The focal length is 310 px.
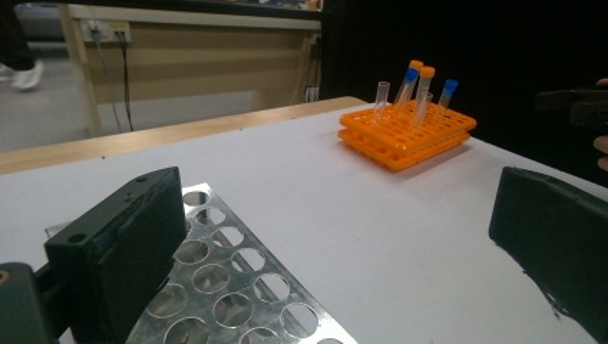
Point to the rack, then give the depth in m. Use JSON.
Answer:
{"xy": [235, 280], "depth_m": 0.171}

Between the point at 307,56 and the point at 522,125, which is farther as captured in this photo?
the point at 307,56

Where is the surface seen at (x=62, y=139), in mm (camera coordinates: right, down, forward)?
(-1354, -182, 1732)

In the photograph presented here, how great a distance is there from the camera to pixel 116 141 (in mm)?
463

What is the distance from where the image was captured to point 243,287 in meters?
0.168

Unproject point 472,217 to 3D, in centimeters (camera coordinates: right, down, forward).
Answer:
(20.6, 5.5, 37.9)

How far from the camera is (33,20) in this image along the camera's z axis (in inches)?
116.83

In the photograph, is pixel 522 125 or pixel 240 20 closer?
pixel 522 125

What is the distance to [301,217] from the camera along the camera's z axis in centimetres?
33.8

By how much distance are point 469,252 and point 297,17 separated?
166.4 centimetres

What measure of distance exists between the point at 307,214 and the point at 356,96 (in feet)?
4.429

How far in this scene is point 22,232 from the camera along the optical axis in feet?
0.884

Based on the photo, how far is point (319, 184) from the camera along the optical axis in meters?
0.402

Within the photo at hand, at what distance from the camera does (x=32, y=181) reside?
0.332 metres

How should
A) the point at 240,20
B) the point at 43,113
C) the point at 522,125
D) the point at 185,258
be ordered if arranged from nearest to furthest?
the point at 185,258 < the point at 522,125 < the point at 240,20 < the point at 43,113

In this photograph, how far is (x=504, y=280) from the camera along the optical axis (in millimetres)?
295

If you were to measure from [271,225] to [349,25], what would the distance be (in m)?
1.363

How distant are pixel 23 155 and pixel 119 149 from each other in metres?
0.110
